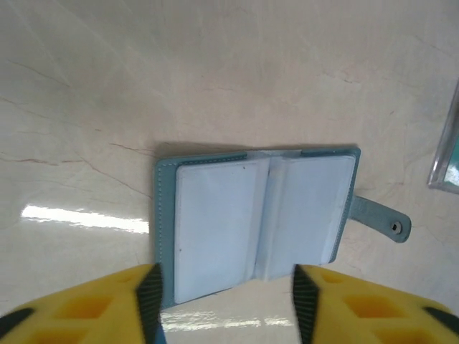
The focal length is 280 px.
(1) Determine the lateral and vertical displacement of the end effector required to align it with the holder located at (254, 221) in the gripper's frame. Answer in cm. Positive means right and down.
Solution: (1.9, 3.9)
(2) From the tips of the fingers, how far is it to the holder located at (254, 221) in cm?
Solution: 9.7
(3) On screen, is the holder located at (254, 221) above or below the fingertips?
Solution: above
